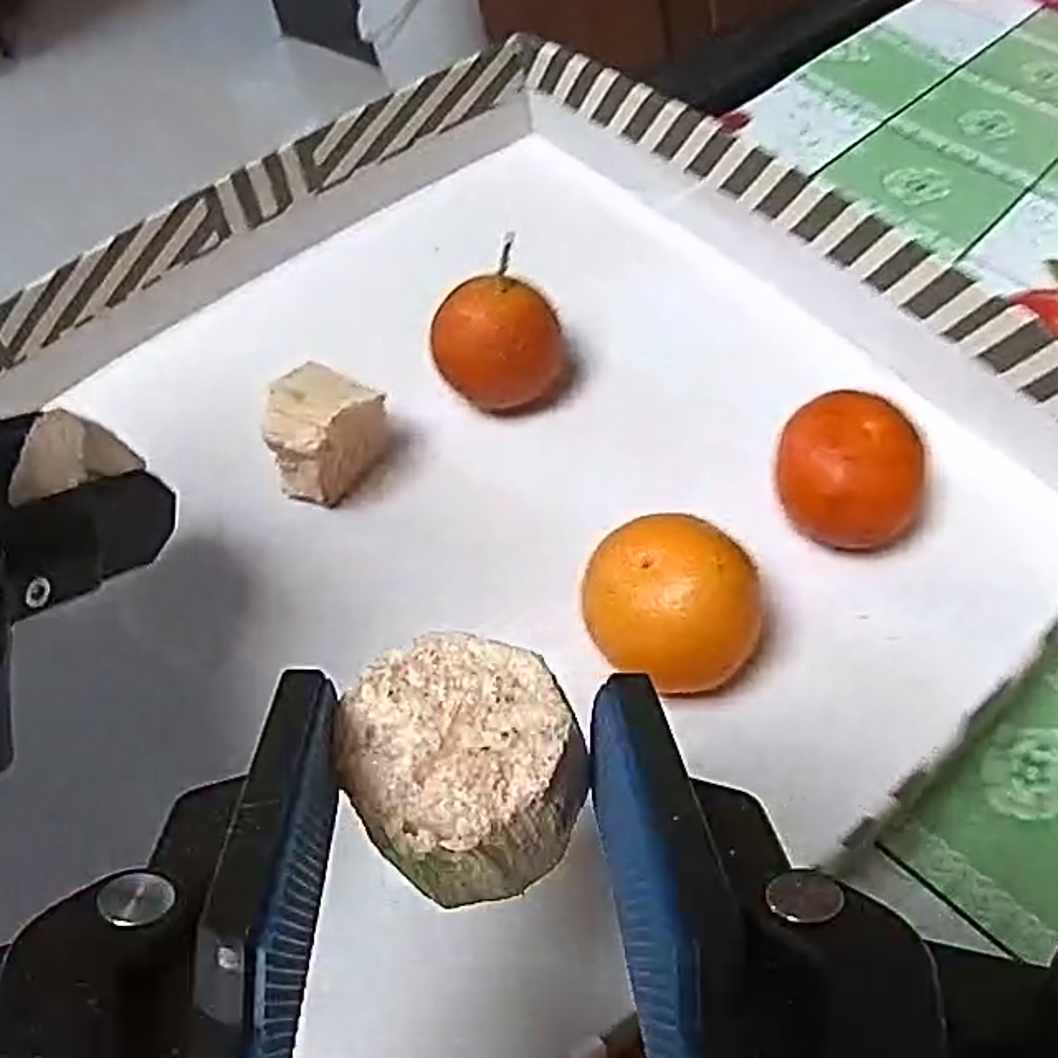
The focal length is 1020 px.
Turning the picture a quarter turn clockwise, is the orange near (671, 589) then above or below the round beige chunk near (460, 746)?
Below.
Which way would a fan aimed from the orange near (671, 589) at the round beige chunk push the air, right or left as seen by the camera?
Left.
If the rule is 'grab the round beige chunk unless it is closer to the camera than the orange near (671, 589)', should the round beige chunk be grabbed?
No.
